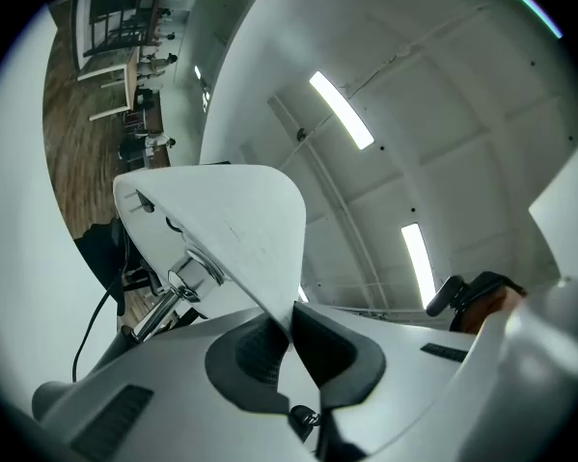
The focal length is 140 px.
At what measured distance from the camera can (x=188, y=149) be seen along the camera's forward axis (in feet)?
12.540

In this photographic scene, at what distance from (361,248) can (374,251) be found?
254 mm

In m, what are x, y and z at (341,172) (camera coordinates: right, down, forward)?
(0.915, -1.038, 2.390)

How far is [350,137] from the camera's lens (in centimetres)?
204.2

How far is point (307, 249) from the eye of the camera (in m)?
3.538

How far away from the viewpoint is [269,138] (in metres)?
3.130

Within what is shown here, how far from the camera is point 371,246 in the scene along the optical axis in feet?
8.063

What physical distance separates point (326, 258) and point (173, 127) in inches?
251.06

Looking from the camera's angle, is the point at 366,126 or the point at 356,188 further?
the point at 356,188

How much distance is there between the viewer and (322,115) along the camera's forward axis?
2.120 metres

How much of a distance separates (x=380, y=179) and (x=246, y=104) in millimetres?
3078

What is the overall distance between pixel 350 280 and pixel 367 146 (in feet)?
8.427

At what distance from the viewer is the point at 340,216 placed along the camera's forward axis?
2.598 metres

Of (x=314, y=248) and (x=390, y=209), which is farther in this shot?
(x=314, y=248)

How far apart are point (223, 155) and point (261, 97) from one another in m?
1.866

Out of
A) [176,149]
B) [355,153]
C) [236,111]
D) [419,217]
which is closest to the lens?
[419,217]

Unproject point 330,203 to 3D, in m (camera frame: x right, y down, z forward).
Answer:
(0.749, -0.489, 2.562)

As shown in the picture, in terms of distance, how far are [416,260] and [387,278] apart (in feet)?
4.155

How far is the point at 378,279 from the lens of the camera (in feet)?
7.749

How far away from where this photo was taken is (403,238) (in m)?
2.024

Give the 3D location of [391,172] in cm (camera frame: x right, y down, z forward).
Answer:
(153.9, -89.1, 185.4)

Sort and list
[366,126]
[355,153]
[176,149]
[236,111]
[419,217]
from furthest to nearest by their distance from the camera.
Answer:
[176,149] → [236,111] → [355,153] → [419,217] → [366,126]

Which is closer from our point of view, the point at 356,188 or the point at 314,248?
the point at 356,188
